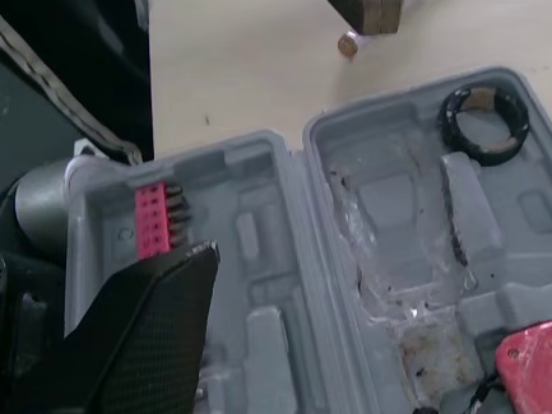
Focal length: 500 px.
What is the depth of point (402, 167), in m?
0.263
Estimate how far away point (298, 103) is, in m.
0.304
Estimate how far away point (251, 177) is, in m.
0.269
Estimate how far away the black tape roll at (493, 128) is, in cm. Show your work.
Real size ≈ 4.6 cm
Endpoints: (442, 103), (523, 143)
Apparent size = √((523 - 442)² + (143 - 103)²) = 90 px
Distance from the camera = focal length × real size / apparent size = 500 × 4.6 / 90 = 25.6 cm
